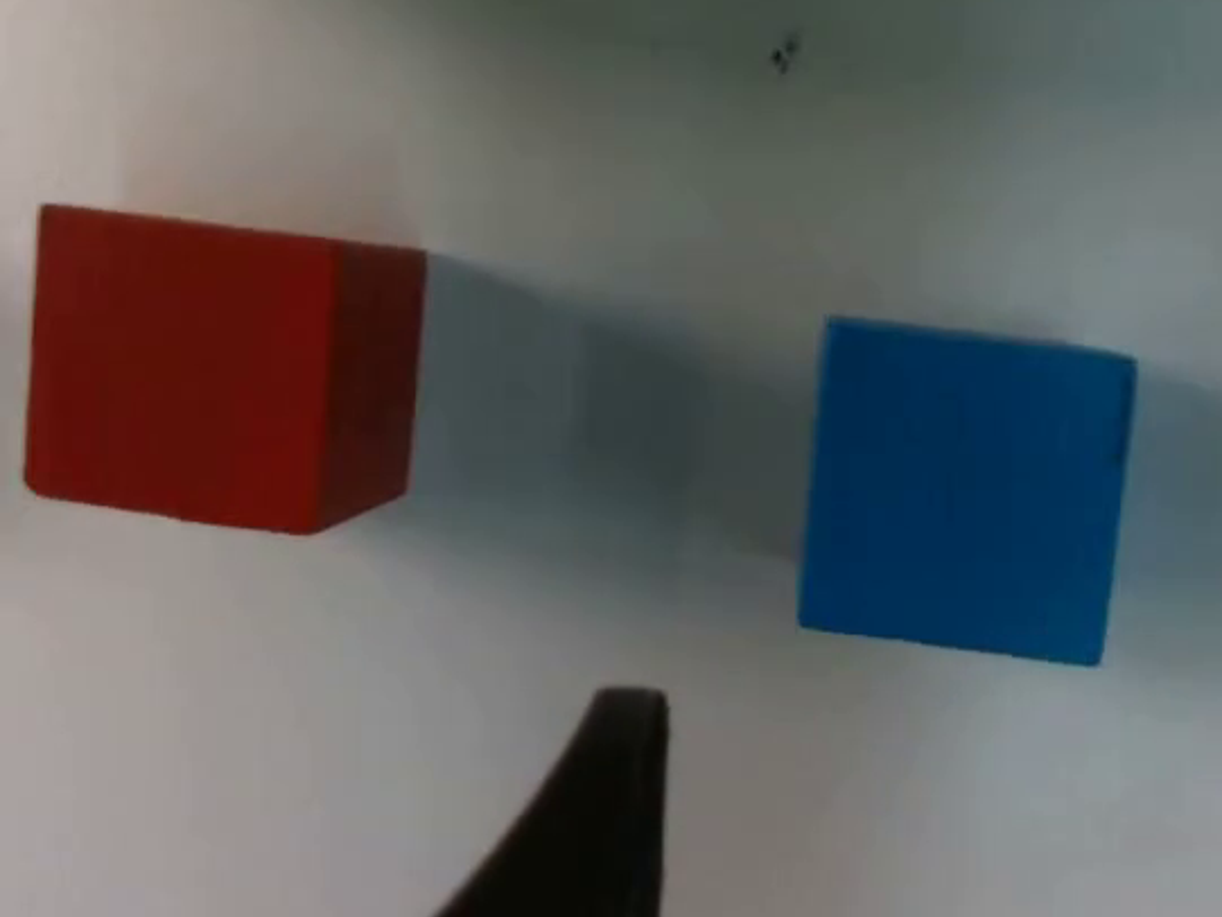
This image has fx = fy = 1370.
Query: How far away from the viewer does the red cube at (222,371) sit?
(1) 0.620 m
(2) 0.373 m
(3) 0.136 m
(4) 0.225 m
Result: 4
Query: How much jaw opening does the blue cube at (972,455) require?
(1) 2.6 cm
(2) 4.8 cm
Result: 2
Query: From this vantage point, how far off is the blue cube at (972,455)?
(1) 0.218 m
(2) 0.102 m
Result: 1
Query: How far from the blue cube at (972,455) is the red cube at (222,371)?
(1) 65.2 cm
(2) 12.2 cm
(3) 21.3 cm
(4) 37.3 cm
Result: 2
